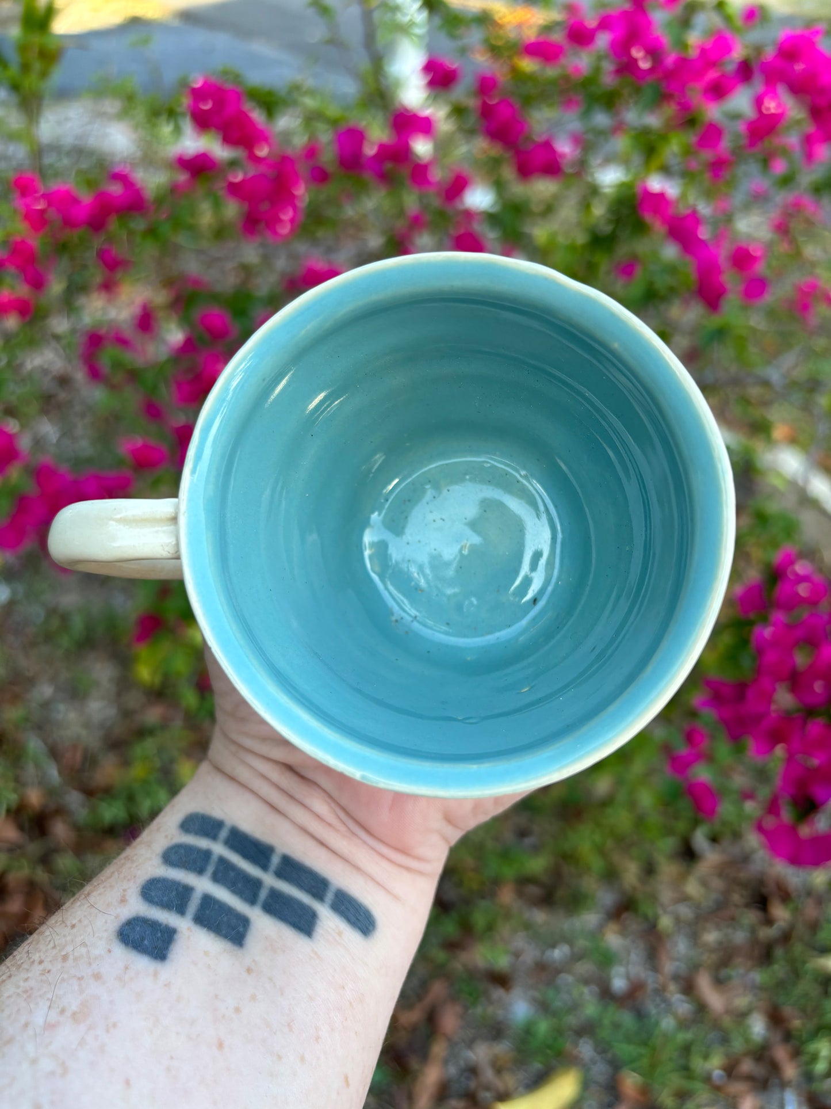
How much jaw opening does the mug rim require? Tell me briefly. The mug rim is approximately 3.7 inches in width.
how far is it the mug rim near (x=395, y=761) to the white mug handle near (x=119, y=538)
Use a full sentence. The distance from the mug rim near (x=395, y=761) to the white mug handle near (x=119, y=538) is 2.5 inches.
what depth is the white mug handle at
Use a full sentence. The distance from the camera to the white mug handle is 6.9 inches.
